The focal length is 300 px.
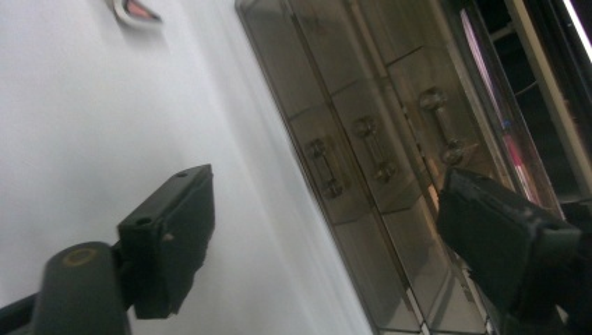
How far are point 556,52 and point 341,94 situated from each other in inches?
39.57

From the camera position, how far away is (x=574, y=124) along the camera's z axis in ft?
2.676

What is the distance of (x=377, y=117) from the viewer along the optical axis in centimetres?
15.4

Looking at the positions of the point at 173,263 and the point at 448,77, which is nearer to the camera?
the point at 173,263

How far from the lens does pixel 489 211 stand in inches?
2.94

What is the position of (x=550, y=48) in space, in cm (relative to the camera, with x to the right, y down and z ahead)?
(71.0, -33.2, 83.9)

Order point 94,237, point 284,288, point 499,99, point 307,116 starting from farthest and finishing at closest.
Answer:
point 307,116, point 284,288, point 499,99, point 94,237

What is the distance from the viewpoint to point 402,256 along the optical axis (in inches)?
6.62

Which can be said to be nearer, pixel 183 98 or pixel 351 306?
pixel 183 98

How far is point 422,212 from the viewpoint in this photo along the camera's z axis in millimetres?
155

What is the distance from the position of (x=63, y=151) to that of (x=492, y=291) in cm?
13.9

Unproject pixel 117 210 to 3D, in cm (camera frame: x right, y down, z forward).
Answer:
(-6.6, 1.6, 11.3)

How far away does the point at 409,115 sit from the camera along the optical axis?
144 mm

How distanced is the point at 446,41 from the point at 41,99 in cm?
15.8

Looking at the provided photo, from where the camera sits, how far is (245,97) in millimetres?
173

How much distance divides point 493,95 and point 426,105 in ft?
0.088

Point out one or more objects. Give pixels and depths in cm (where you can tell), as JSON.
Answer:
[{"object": "drawer box", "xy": [391, 140], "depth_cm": 15.3}, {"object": "sticker", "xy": [136, 13]}]

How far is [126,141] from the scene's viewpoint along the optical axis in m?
0.122
